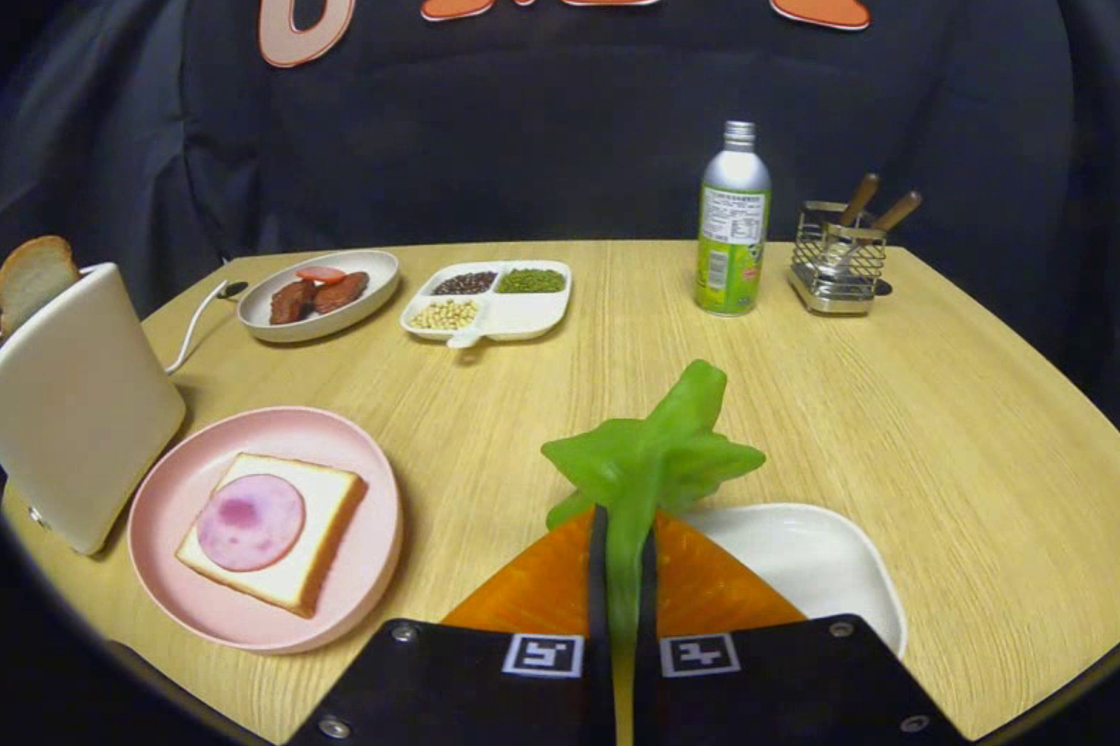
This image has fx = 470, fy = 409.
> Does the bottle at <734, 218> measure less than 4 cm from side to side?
No
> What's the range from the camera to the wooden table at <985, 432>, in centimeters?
Approx. 27.7 cm
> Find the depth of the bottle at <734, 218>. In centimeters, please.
Approx. 40.1 cm
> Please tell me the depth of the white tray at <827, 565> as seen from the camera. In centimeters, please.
Approx. 18.0 cm
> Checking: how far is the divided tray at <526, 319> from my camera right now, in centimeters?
Approx. 42.8 cm
